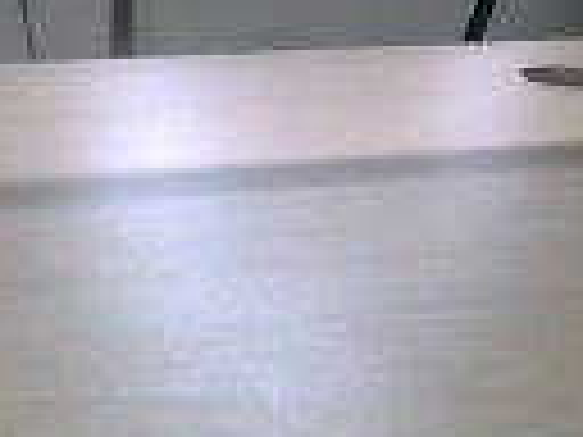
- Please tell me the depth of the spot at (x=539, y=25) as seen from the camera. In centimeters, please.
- That's 189.6 cm.
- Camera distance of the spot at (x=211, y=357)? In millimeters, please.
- About 302 mm.
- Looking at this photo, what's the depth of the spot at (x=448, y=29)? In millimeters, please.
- Approximately 1785 mm.
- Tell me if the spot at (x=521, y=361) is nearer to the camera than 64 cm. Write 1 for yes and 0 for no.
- 1
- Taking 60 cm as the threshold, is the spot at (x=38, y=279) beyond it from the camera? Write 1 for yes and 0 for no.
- 0
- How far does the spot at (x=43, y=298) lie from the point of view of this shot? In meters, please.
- Around 0.326 m.
